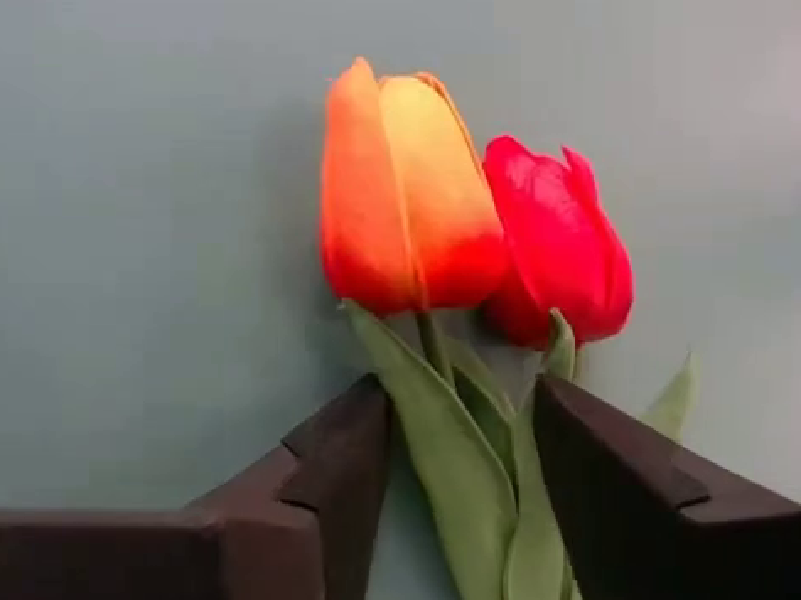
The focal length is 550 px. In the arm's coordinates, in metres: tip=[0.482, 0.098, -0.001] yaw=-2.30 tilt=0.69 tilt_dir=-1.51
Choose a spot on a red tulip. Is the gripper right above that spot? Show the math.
Red tulip: at (557, 245)
Spot straight below the gripper: (467, 403)
Error right in the picture ~ 0.007 m
Error up in the picture ~ 0.029 m
Picture right, in the arm's axes = (cos(yaw), sin(yaw)) = (cos(-2.30), sin(-2.30)) = (-0.666, -0.746)
Picture up, in the arm's axes = (-sin(yaw), cos(yaw)) = (0.746, -0.666)
Move = error right * picture right + error up * picture up = 0.007 * (-0.666, -0.746) + 0.029 * (0.746, -0.666) = (0.017, -0.025) m
Goal = tip + move = (0.482, 0.098) + (0.017, -0.025) = (0.499, 0.073) m
Distance to move = sqrt(0.017**2 + (-0.025)**2) = 0.030 m
Lined up (within 0.02 m)? 0.030 >= 0.02, so no
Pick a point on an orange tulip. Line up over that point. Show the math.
Orange tulip: at (398, 186)
Spot straight below the gripper: (467, 403)
Error right in the picture ~ -0.026 m
Error up in the picture ~ 0.035 m
Picture right, in the arm's axes = (cos(yaw), sin(yaw)) = (cos(-2.30), sin(-2.30)) = (-0.666, -0.746)
Picture up, in the arm's axes = (-sin(yaw), cos(yaw)) = (0.746, -0.666)
Move = error right * picture right + error up * picture up = -0.026 * (-0.666, -0.746) + 0.035 * (0.746, -0.666) = (0.043, -0.004) m
Goal = tip + move = (0.482, 0.098) + (0.043, -0.004) = (0.525, 0.094) m
Distance to move = sqrt(0.043**2 + (-0.004)**2) = 0.043 m
Lined up to begin with (within 0.02 m)? 0.043 >= 0.02, so no
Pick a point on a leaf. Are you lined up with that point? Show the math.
Leaf: at (557, 344)
Spot straight below the gripper: (467, 403)
Error right in the picture ~ 0.009 m
Error up in the picture ~ 0.011 m
Picture right, in the arm's axes = (cos(yaw), sin(yaw)) = (cos(-2.30), sin(-2.30)) = (-0.666, -0.746)
Picture up, in the arm's axes = (-sin(yaw), cos(yaw)) = (0.746, -0.666)
Move = error right * picture right + error up * picture up = 0.009 * (-0.666, -0.746) + 0.011 * (0.746, -0.666) = (0.002, -0.014) m
Goal = tip + move = (0.482, 0.098) + (0.002, -0.014) = (0.484, 0.084) m
Distance to move = sqrt(0.002**2 + (-0.014)**2) = 0.014 m
Lined up (within 0.02 m)? 0.014 < 0.02, so yes
